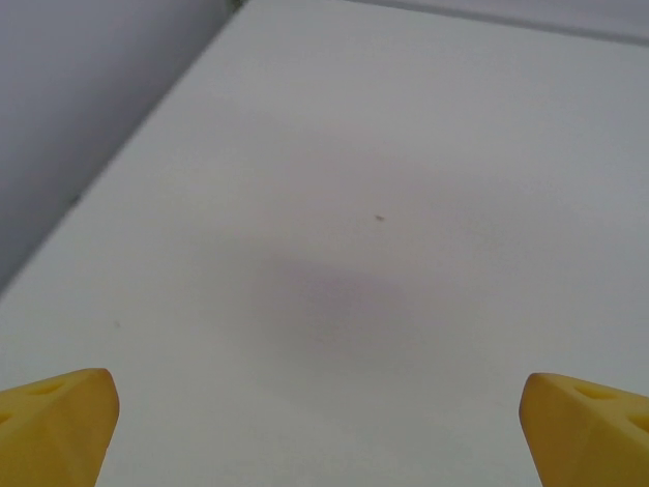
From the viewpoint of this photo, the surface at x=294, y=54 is 39cm away.
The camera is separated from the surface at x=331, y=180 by 31cm.
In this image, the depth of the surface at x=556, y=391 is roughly 8cm.
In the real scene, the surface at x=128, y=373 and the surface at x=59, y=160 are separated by 21cm, point to point.
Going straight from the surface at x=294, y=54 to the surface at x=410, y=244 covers 23cm.
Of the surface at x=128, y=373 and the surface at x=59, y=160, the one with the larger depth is the surface at x=59, y=160.
